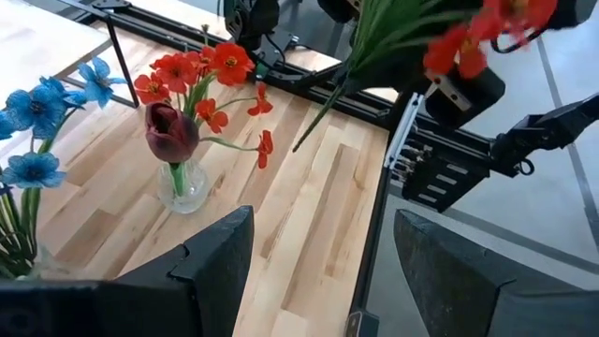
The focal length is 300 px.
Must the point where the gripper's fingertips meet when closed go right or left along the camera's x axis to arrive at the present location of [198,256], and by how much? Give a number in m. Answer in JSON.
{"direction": "left", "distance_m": 0.033}

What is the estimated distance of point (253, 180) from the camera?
0.533 m

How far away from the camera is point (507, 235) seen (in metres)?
1.679

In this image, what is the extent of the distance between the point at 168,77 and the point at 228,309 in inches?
10.67

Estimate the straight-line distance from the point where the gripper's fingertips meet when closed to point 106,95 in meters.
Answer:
0.210

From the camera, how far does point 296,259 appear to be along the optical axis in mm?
465

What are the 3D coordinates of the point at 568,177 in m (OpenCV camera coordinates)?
(1.852, 0.043, 2.078)

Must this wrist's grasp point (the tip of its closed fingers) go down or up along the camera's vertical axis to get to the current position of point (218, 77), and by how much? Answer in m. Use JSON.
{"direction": "up", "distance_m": 0.105}

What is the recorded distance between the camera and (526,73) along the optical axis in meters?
2.800

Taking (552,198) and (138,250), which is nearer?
(138,250)

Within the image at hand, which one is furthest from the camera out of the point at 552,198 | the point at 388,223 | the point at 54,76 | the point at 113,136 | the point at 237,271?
the point at 552,198

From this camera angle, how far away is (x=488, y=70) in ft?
0.767

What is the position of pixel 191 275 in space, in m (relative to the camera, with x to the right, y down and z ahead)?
(-0.022, 0.021, 0.061)

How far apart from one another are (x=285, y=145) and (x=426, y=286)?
51.9 cm

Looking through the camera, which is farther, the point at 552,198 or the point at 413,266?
the point at 552,198

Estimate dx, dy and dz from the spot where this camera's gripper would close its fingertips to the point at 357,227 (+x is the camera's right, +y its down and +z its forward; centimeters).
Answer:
(8.6, 7.6, 40.9)

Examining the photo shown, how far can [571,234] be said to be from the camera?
1.773 metres

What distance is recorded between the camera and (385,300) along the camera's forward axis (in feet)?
4.425

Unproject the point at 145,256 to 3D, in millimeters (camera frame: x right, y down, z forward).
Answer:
(-221, 121, 426)

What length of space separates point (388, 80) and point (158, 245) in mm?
383

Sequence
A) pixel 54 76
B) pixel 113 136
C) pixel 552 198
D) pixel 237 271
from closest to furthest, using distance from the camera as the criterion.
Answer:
pixel 237 271 < pixel 54 76 < pixel 113 136 < pixel 552 198

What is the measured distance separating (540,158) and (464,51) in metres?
2.563

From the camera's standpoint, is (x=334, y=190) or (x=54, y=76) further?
(x=334, y=190)

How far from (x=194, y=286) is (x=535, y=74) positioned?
3.663m

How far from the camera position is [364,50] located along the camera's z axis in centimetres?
22.3

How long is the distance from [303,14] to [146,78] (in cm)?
237.5

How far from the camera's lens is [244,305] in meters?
0.414
